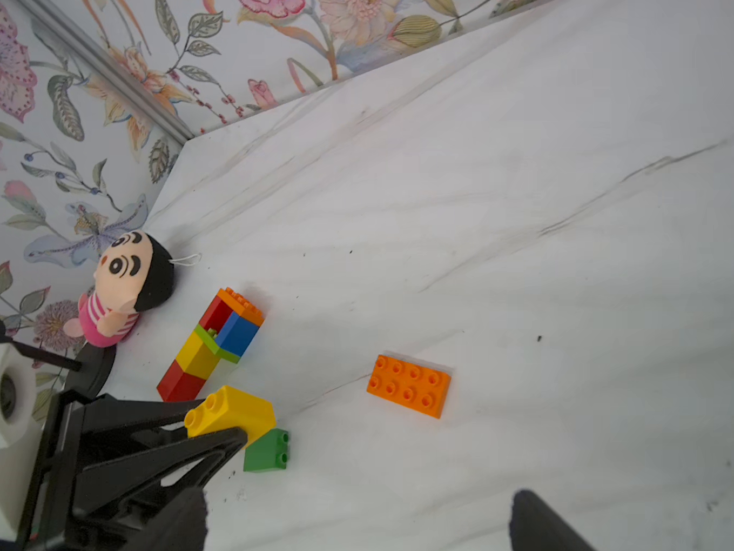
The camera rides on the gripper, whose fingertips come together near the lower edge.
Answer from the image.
fingertip proximity the yellow brick at x=229, y=409 or the green brick at x=222, y=354 ... the yellow brick
measured fingertip distance to the orange brick at x=402, y=382 ... 198 mm
